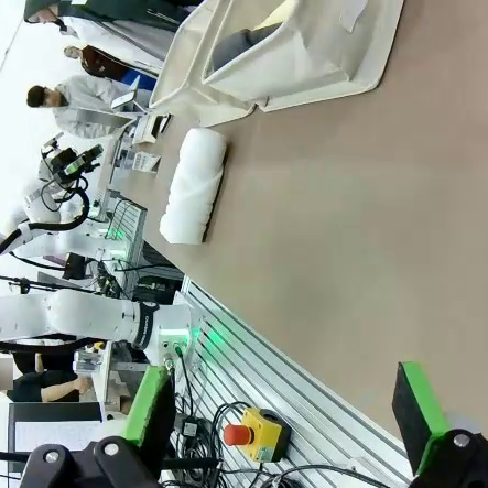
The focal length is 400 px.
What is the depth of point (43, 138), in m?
4.334
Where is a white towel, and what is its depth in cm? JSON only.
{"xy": [193, 184], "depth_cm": 67.6}
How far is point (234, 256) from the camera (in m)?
0.612
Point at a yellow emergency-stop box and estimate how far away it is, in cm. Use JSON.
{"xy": [253, 431], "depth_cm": 64.6}
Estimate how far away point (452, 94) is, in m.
0.325
